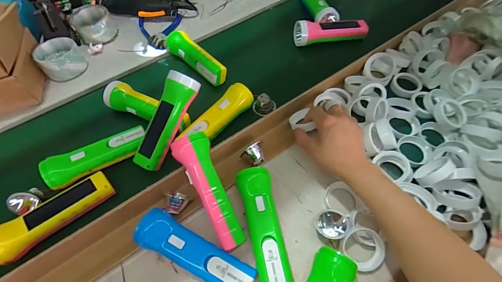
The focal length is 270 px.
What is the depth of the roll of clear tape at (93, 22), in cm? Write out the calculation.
Edges: (70, 24), (116, 24)
Actual span ~ 10.9 cm
Span in the image = 116 - 70 = 46 px
Distance = focal length * actual span / span in the image = 270 * 10.9 / 46 = 64.0 cm
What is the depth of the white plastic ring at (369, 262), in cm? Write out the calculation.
Edges: (349, 230), (379, 266)
Actual span ~ 6.2 cm
Span in the image = sqrt((379 - 349)**2 + (266 - 230)**2) = 47 px
Distance = focal length * actual span / span in the image = 270 * 6.2 / 47 = 35.6 cm
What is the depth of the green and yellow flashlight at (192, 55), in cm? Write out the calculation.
Edges: (168, 35), (225, 79)
Actual span ~ 15.1 cm
Span in the image = sqrt((225 - 168)**2 + (79 - 35)**2) = 72 px
Distance = focal length * actual span / span in the image = 270 * 15.1 / 72 = 56.6 cm
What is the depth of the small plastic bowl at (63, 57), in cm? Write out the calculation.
Edges: (46, 40), (75, 78)
Actual span ~ 10.1 cm
Span in the image = sqrt((75 - 46)**2 + (78 - 40)**2) = 48 px
Distance = focal length * actual span / span in the image = 270 * 10.1 / 48 = 56.8 cm
